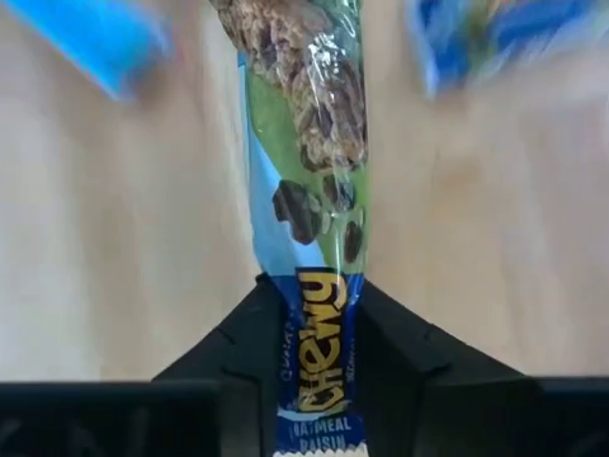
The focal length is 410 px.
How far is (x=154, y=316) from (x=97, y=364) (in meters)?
0.031

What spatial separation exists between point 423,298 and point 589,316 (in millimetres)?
54

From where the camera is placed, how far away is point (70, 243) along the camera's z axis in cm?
15.8

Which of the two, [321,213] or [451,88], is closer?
[321,213]

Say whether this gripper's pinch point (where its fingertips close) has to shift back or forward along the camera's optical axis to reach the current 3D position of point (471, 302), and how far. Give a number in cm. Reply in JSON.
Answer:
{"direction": "forward", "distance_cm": 3.6}

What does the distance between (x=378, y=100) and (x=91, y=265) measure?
0.126 meters

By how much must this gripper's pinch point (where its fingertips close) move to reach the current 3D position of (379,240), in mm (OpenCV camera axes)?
(22, -13, 39)

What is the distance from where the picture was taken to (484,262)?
0.477 feet

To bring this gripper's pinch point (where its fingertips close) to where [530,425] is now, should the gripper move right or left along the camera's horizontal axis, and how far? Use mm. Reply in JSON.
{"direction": "right", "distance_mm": 16}

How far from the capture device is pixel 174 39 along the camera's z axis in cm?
15.4

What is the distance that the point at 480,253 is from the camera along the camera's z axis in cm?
14.5

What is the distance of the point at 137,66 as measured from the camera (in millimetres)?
153

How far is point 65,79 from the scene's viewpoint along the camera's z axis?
0.158 m

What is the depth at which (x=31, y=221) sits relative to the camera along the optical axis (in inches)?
6.28

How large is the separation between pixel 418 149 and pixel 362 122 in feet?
0.210

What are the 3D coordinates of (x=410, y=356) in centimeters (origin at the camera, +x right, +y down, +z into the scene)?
(1.6, 2.0, 6.5)

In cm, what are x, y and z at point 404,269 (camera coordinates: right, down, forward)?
(3.5, 1.4, 14.8)

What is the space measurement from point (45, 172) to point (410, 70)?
0.478 feet

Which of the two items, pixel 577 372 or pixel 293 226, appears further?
pixel 577 372

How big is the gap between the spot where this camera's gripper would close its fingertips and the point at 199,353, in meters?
0.049

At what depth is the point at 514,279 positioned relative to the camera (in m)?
0.144

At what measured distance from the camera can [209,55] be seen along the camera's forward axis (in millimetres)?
153

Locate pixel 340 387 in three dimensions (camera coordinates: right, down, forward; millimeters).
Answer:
(8, 34, 89)

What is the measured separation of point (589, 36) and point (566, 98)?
0.068 feet

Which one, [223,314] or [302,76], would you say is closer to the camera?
[302,76]
